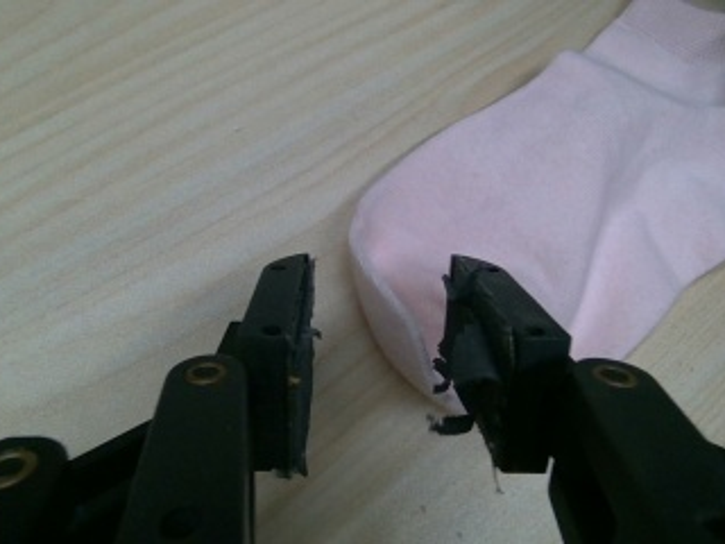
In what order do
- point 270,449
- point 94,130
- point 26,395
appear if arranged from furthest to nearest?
point 94,130 > point 26,395 > point 270,449

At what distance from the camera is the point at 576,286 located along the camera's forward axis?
0.435ft

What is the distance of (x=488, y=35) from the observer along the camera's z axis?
163 mm

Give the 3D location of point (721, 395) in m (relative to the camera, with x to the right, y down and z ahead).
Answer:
(0.097, 0.033, 0.137)

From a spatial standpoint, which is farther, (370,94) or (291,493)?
(370,94)

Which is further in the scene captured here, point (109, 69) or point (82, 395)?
point (109, 69)

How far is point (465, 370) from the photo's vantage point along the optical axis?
8.1 centimetres

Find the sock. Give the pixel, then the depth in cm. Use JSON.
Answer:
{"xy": [583, 214], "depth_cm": 13.9}

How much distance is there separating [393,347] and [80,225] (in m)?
0.08

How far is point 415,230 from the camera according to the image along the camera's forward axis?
0.382ft

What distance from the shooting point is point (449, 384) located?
0.361ft

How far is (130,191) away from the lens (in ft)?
0.41

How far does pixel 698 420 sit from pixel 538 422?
0.285ft

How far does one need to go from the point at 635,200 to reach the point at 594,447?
0.11 meters

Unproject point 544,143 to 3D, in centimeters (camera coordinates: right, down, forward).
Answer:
(5.2, -3.6, 14.2)

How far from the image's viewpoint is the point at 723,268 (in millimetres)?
150

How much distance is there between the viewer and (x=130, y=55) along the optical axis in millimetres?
136

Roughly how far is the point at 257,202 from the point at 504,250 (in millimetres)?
64
